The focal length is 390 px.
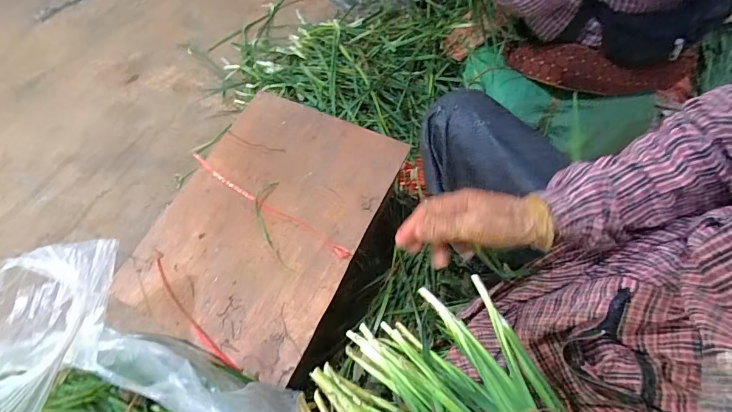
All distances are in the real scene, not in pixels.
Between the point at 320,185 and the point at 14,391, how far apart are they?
446 millimetres

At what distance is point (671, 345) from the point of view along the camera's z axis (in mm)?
362

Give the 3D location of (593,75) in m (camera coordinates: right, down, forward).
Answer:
(0.466, -0.268, 0.791)

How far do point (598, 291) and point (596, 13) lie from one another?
608mm

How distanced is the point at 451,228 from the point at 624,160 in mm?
186

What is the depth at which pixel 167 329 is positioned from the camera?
22.41 inches

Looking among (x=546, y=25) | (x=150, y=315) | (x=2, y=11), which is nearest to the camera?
(x=150, y=315)

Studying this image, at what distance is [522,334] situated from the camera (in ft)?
1.54

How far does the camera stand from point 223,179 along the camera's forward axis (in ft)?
2.21

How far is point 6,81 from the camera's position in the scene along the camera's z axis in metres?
1.15

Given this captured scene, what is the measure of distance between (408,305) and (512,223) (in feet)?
1.27

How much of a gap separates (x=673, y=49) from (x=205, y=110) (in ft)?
3.61

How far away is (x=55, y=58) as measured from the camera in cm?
117.5

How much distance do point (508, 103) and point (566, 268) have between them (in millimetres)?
504

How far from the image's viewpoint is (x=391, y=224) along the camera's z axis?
877 mm

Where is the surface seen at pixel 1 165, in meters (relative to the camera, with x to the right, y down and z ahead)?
(-0.964, -0.107, 1.022)

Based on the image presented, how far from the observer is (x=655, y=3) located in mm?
671

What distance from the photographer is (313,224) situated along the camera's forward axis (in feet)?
2.09

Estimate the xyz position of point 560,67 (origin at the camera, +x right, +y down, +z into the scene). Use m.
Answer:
(0.389, -0.278, 0.774)

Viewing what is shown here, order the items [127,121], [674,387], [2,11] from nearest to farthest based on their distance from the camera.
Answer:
[674,387] < [127,121] < [2,11]

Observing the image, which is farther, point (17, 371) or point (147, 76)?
point (147, 76)

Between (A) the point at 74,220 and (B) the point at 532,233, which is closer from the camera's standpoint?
(B) the point at 532,233

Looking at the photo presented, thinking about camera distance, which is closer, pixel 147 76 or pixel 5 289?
pixel 5 289
